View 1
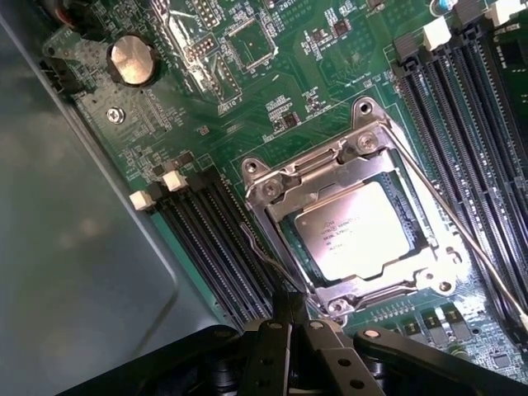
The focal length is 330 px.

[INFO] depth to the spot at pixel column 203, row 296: 7.2 inches.
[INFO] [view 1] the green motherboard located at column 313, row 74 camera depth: 5.3 inches.
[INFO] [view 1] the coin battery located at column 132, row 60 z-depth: 5.5 inches.
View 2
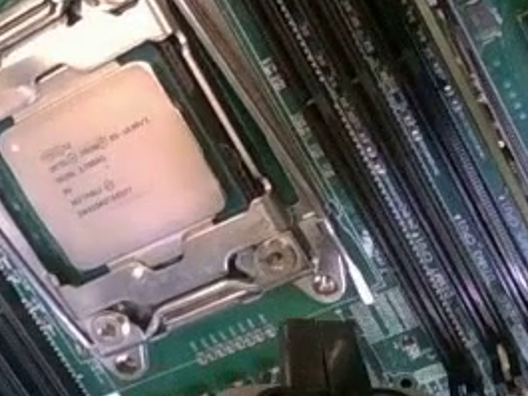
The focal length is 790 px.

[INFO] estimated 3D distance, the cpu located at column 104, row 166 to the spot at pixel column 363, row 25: 2.5 inches.
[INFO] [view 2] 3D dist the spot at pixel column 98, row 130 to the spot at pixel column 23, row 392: 3.2 inches.
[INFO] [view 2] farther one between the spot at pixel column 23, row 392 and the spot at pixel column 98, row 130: The spot at pixel column 23, row 392.
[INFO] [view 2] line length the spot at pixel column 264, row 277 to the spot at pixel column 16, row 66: 2.8 inches.
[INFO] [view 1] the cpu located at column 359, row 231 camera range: 5.8 inches.
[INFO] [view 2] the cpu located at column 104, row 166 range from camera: 6.8 inches.
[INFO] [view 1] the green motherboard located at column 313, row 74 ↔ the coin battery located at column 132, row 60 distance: 3.1 inches.
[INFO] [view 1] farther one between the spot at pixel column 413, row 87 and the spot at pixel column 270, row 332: The spot at pixel column 413, row 87.
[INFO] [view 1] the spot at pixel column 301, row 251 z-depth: 6.3 inches.
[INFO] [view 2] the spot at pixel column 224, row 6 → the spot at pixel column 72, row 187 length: 2.1 inches.
